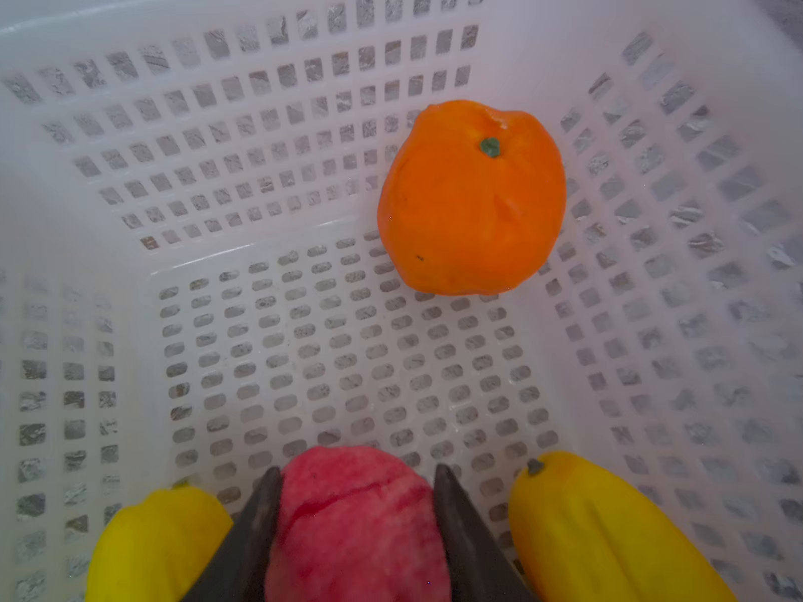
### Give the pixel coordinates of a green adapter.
No green adapter in view, so I can't say.

### Is the pink-red fruit at pixel [355, 526] less than 0.03 m from where the fingers end? True or false?
true

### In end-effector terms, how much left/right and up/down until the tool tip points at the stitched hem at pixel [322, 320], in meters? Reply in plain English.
This image doesn't seem to have a stitched hem in it.

### Robot, how far forward along the gripper's pointing direction is the orange fruit at pixel [470, 197] from your fingertips, in meters? Reply in plain English.
Projected onto the approach axis, the distance from the fingertips to the orange fruit at pixel [470, 197] comes to 0.055 m.

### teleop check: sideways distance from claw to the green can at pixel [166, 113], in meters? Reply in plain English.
This photo doesn't show any green can.

